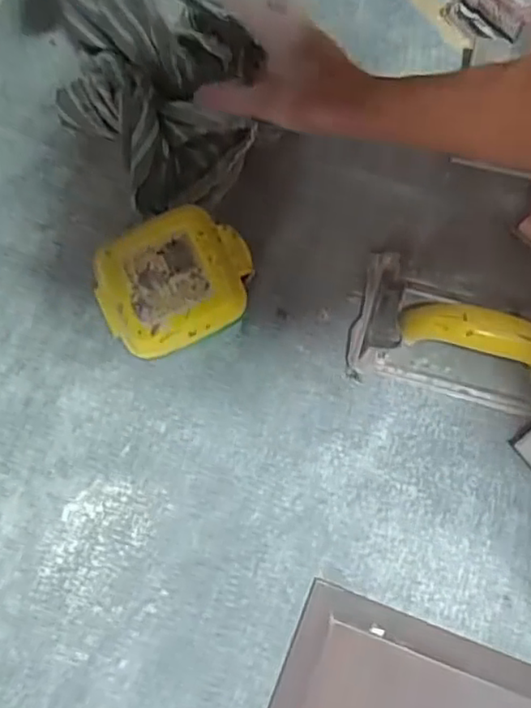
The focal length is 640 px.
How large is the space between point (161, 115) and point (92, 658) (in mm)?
432

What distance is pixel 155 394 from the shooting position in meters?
0.534

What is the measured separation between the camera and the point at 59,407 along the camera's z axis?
53.7 cm

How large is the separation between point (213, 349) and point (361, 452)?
0.150 metres

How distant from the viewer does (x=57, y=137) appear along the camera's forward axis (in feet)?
1.963

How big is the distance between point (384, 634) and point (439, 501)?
10.9 centimetres

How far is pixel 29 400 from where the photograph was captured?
1.769 ft

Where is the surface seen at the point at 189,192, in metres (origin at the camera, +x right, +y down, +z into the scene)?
(-0.063, -0.136, 0.546)

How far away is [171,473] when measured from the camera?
51.8cm

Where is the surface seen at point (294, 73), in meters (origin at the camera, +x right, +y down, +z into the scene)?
(0.022, -0.208, 0.478)

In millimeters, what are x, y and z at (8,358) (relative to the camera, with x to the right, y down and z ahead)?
(-213, 3, 548)

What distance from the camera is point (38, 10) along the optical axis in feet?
2.121

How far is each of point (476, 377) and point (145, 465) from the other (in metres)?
0.280

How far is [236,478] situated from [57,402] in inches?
6.31

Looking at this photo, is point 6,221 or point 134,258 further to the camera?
point 6,221

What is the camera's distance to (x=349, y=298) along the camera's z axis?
55.5 cm

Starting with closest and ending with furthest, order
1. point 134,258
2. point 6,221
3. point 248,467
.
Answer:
point 134,258, point 248,467, point 6,221

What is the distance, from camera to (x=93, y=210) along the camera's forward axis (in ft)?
1.908

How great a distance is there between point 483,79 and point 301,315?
0.229 m

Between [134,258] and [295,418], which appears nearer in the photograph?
[134,258]

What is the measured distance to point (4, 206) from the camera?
0.580 meters

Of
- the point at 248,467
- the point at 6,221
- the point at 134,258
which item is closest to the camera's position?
the point at 134,258
